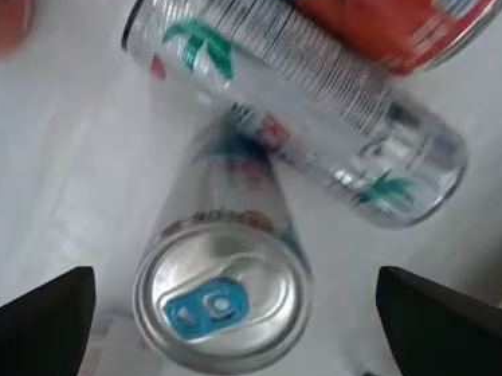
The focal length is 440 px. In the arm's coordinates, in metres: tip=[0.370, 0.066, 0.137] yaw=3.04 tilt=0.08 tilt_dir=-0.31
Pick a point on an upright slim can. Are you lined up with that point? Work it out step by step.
Upright slim can: pixel (220, 297)
Spot straight below the gripper: (231, 258)
Gap right in the image ≈ -0.004 m
Gap up in the image ≈ -0.012 m
Image right, in the arm's axes = (cos(yaw), sin(yaw)) = (cos(3.04), sin(3.04)) = (-0.995, 0.101)
Image up, in the arm's axes = (-sin(yaw), cos(yaw)) = (-0.101, -0.995)
Move = gap right · image right + gap up · image up = -0.004 · (-0.995, 0.101) + (-0.012) · (-0.101, -0.995) = (0.005, 0.012) m
Goal = tip + move = (0.370, 0.066) + (0.005, 0.012) = (0.375, 0.078) m
Length of the move = √(0.005² + 0.012²) = 0.013 m
Lined up (within 0.02 m)? 0.013 < 0.02, so yes
